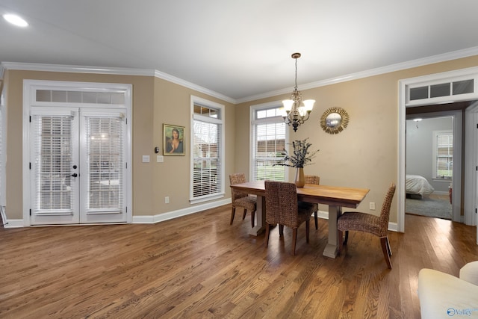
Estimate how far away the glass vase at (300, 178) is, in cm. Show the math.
Opposite edges: (300, 167), (299, 187)
True size ≈ 30.1 cm
Size in pixels = √((300 − 299)² + (187 − 167)²) = 20 px
Focal length ≈ 200 px
Distance from the camera = focal length × true size / size in pixels = 200 × 30.1 / 20 = 301.0 cm
